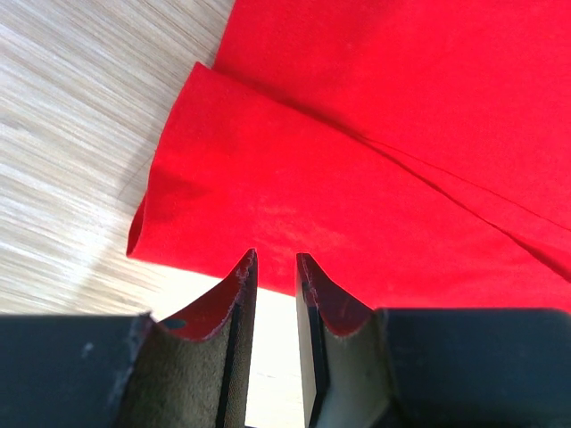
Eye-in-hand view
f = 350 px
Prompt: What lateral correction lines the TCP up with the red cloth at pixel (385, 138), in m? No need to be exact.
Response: right by 0.05

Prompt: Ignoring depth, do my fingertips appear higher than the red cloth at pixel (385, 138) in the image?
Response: no

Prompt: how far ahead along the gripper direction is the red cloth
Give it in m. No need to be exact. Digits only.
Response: 0.05

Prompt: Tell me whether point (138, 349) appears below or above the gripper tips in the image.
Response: below

